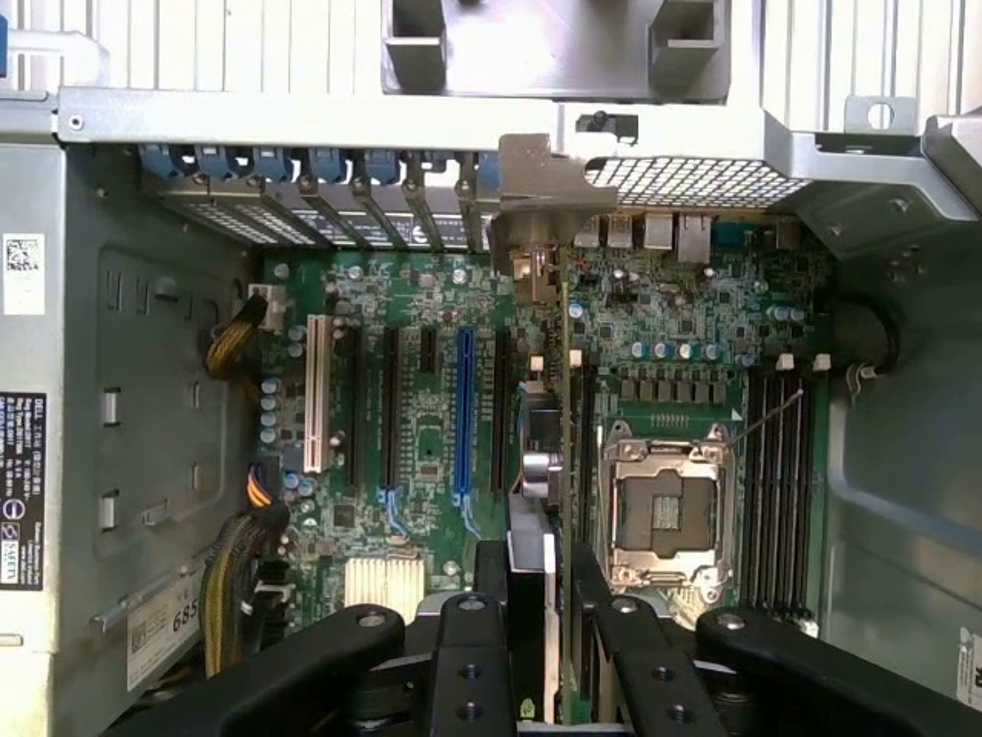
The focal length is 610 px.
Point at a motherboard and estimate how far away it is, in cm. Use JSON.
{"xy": [415, 361], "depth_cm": 33.9}
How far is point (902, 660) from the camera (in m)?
0.277
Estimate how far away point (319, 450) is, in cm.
32.9
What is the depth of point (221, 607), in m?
0.263
